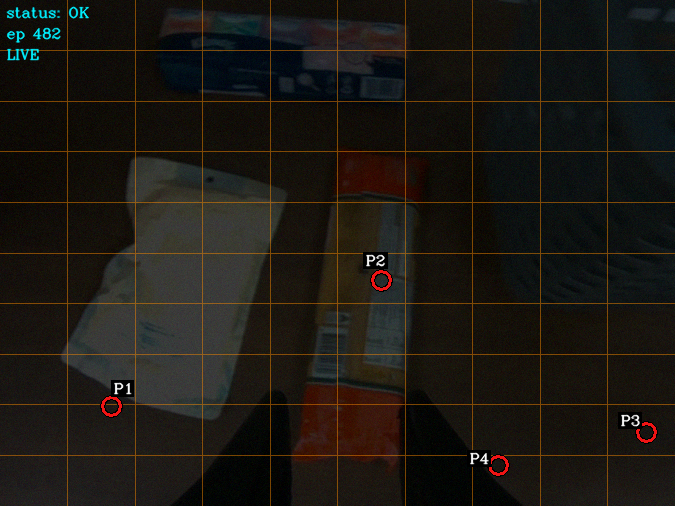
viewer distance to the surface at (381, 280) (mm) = 414
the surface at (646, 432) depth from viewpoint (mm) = 392
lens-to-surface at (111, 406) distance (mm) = 401
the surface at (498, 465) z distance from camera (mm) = 383
